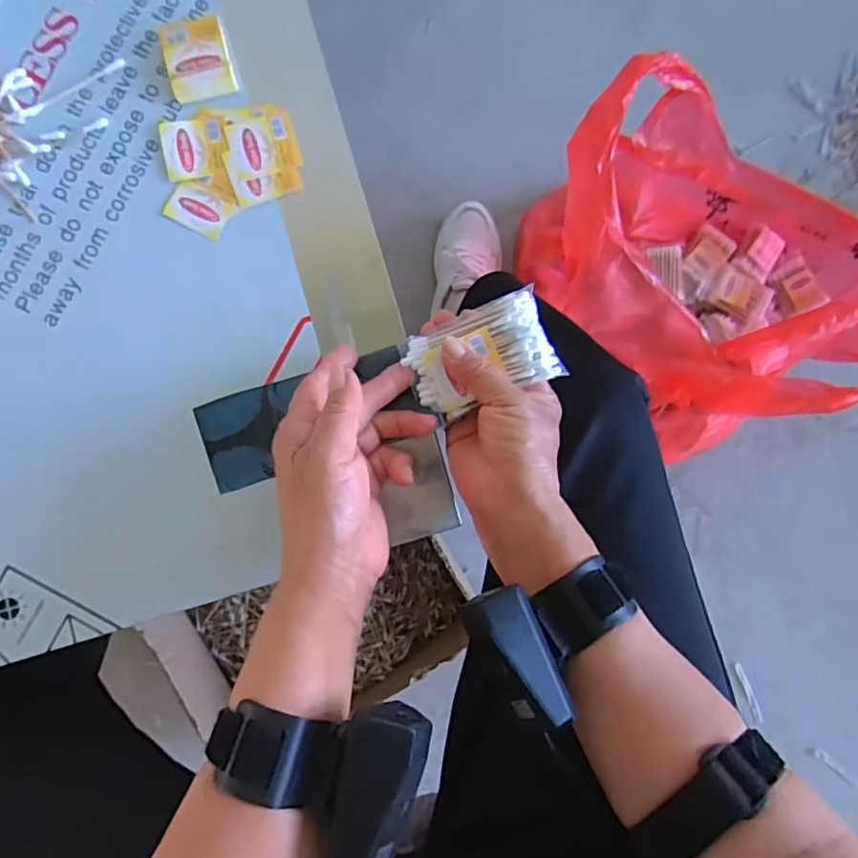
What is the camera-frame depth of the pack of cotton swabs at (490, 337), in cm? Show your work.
Edges: (414, 390), (547, 336)
Actual span across the view ~ 9.0 cm
Apparent span = sqrt((547 - 414)**2 + (390 - 336)**2) = 144 px
Focal length ~ 580 px
Depth = focal length * actual span / apparent span = 580 * 9.0 / 144 = 36.2 cm
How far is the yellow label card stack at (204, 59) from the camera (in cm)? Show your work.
Edges: (186, 20), (208, 100)
Actual span across the view ~ 5.5 cm
Apparent span = sqrt((208 - 186)**2 + (100 - 20)**2) = 83 px
Depth = focal length * actual span / apparent span = 580 * 5.5 / 83 = 38.4 cm
